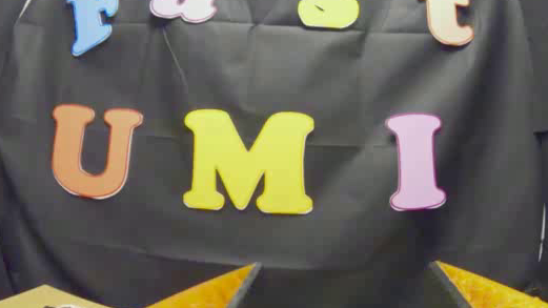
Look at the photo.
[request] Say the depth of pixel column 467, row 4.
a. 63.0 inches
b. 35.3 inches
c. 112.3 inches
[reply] b
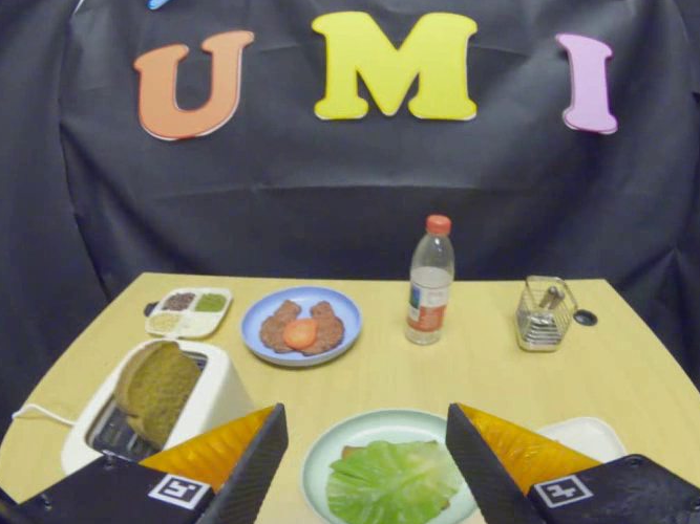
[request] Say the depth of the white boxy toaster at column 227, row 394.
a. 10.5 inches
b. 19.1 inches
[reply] a
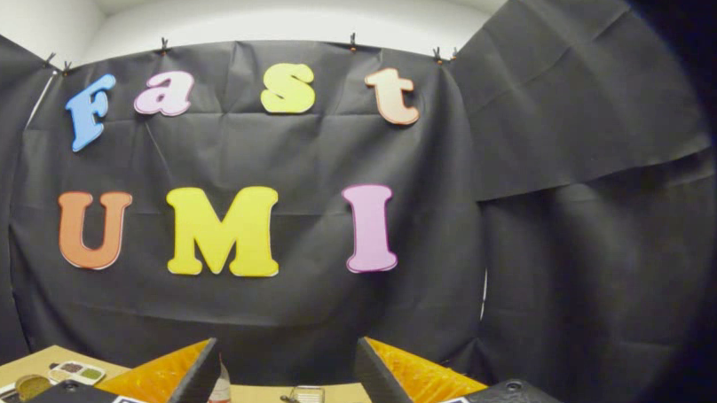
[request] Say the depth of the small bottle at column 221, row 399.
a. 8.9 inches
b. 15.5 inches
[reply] b
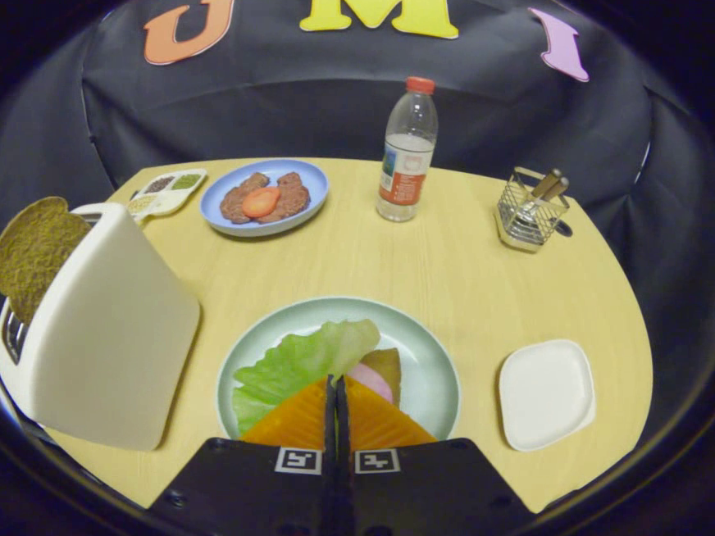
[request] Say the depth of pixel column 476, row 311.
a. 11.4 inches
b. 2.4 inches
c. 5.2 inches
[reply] a
